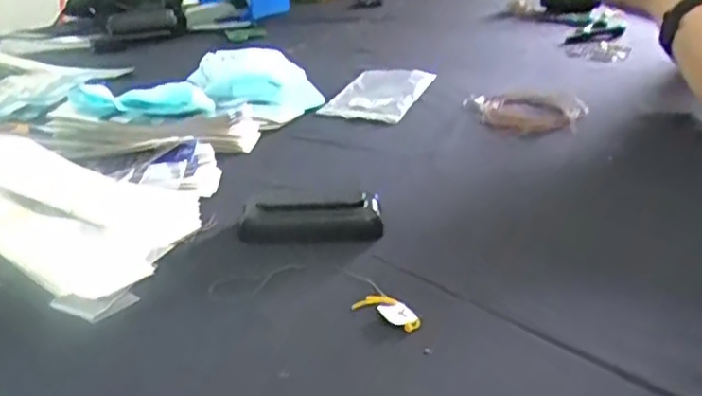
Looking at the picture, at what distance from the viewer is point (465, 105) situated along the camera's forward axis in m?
0.753

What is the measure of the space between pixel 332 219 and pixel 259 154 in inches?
8.04

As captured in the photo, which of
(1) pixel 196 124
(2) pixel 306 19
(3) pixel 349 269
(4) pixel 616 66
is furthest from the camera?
(2) pixel 306 19

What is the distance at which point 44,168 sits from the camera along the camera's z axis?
591 millimetres

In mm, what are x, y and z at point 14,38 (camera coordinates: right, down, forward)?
(-565, -268, 1125)

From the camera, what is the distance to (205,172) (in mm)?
594

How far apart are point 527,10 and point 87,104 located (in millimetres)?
913

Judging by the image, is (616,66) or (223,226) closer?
(223,226)

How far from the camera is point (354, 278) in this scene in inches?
18.29

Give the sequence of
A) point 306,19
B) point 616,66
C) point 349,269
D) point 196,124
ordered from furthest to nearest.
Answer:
1. point 306,19
2. point 616,66
3. point 196,124
4. point 349,269

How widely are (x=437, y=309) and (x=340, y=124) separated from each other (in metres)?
0.355

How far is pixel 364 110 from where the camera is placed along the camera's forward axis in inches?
30.59

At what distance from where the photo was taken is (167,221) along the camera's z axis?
0.533 metres

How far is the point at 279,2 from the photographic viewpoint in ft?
4.185

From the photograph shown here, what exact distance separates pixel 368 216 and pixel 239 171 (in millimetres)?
189

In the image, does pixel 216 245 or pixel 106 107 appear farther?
pixel 106 107

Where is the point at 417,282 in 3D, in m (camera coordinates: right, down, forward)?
(0.045, 0.057, 0.453)

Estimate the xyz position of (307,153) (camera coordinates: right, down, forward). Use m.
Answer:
(-0.044, -0.045, 0.688)

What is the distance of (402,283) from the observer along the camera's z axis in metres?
0.451

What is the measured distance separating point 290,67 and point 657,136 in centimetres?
41.8

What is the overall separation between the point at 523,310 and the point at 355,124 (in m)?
0.366

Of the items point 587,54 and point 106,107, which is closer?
point 106,107

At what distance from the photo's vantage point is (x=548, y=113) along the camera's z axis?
0.754 meters
